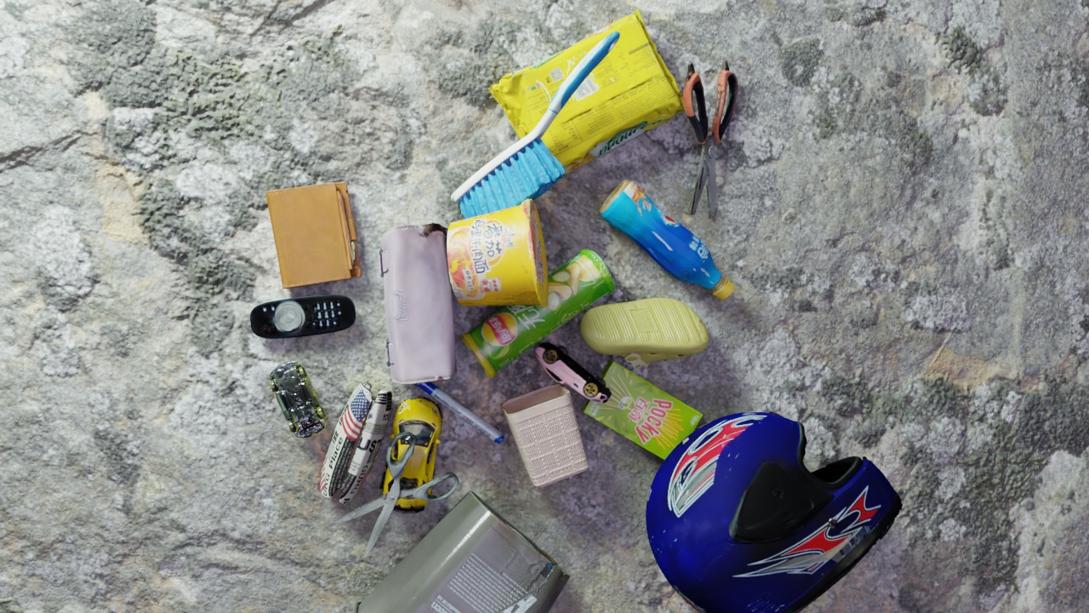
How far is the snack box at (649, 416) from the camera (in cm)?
111.4
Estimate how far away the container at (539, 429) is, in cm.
106.4
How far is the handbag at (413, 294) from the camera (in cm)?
100.4
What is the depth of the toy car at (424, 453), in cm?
105.9
